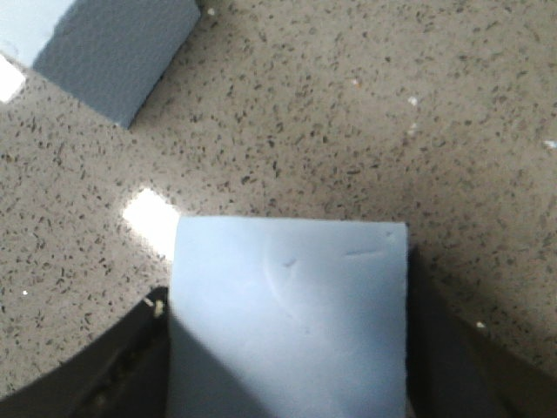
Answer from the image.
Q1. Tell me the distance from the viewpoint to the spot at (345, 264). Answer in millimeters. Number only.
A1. 94

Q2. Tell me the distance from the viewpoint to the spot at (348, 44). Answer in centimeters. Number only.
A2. 17.5

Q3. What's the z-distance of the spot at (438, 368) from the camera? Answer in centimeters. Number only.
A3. 7.7

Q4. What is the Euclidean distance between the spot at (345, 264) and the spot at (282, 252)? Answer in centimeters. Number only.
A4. 1.4

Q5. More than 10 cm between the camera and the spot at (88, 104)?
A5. Yes.

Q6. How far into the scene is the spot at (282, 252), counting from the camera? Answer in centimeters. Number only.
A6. 9.5

